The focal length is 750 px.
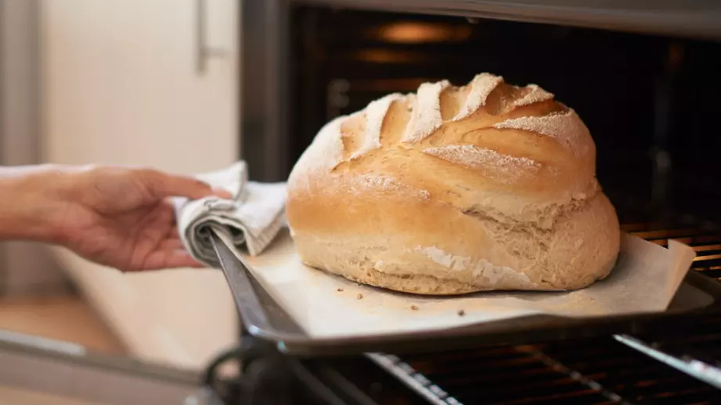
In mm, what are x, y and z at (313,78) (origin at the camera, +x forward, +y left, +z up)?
(1120, 71, 186)

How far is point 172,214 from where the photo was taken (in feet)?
3.38

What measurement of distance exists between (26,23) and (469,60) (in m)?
2.22

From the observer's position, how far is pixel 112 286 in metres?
2.17

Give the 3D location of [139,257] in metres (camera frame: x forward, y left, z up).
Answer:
(0.98, 0.29, -0.07)

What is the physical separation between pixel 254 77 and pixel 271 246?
455mm

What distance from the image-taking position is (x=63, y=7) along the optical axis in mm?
2493

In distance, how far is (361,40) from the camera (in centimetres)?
116

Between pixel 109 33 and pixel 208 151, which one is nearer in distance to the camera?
pixel 208 151

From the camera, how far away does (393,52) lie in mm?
1186

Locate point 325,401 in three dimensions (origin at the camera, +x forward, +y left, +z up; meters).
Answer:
(1.05, 0.05, -0.28)

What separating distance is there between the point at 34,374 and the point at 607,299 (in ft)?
4.93

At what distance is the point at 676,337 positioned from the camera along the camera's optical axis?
2.61ft

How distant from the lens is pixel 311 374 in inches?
42.6

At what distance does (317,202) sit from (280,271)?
3.0 inches

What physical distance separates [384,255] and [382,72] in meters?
0.66

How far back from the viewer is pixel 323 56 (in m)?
1.14

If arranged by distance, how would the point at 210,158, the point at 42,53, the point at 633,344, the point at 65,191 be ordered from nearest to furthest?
1. the point at 633,344
2. the point at 65,191
3. the point at 210,158
4. the point at 42,53

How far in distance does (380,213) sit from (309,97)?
0.57m

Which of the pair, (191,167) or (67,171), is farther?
(191,167)

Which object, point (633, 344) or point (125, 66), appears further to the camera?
point (125, 66)

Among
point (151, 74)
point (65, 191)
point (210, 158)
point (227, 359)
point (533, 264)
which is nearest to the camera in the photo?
point (533, 264)

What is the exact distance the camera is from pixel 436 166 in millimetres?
587
